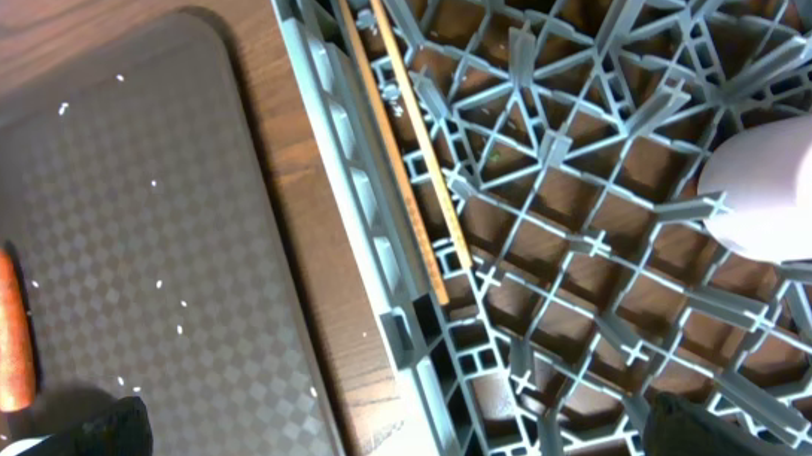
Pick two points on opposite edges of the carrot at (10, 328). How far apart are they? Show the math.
True size: about 13.4 cm
Endpoints: (8, 253), (13, 410)
Size in pixels = sqrt((13 - 8)^2 + (410 - 253)^2) = 157 px
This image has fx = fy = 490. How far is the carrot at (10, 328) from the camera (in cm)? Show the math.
Distance = focal length * true size / size in pixels = 490 * 13.4 / 157 = 41.8 cm
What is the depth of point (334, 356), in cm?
35.6
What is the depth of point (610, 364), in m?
0.306
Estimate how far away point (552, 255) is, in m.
0.313
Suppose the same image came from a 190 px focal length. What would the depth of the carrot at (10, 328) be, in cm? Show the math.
Distance = focal length * true size / size in pixels = 190 * 13.4 / 157 = 16.2 cm
